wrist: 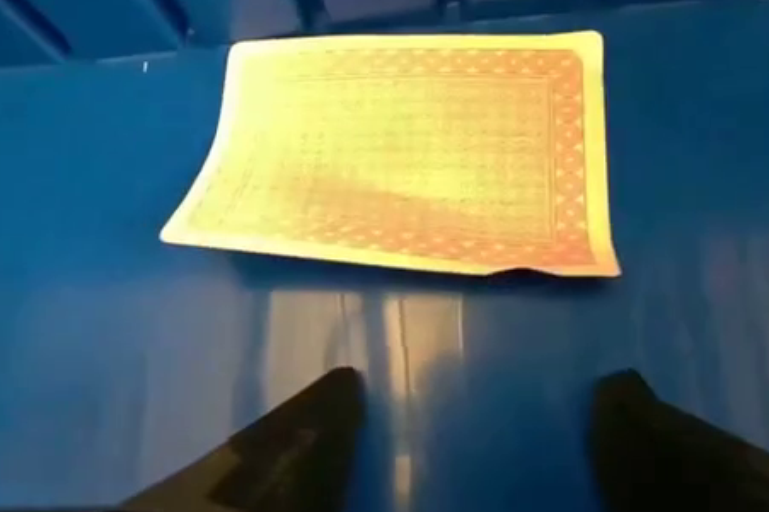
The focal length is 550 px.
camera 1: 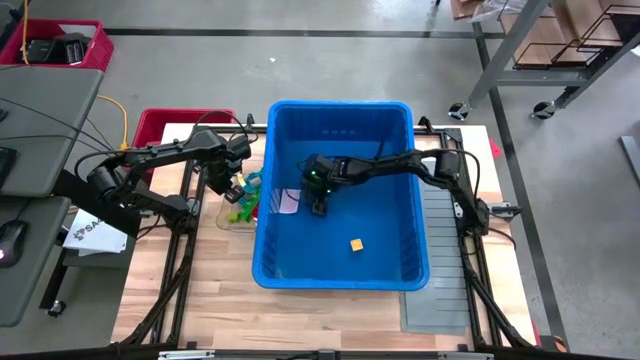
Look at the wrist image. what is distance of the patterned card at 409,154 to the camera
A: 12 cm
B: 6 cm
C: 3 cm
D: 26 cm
A

